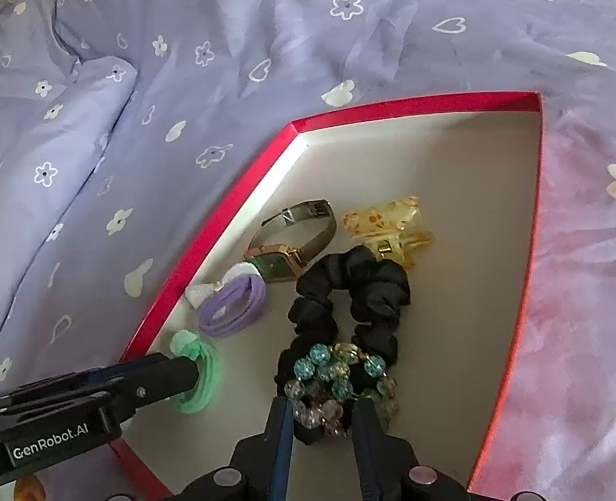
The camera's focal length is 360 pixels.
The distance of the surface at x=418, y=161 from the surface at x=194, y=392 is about 20 centimeters.
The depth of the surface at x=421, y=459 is 11 centimeters.
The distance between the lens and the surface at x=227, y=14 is 44 centimeters.
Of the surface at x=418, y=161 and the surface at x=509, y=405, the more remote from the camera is the surface at x=418, y=161.
